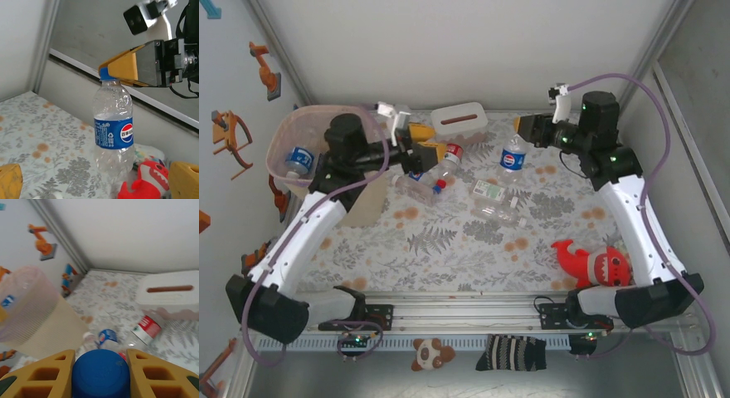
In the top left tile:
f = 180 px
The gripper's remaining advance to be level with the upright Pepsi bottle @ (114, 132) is 14 cm.
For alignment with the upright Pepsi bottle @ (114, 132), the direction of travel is right.
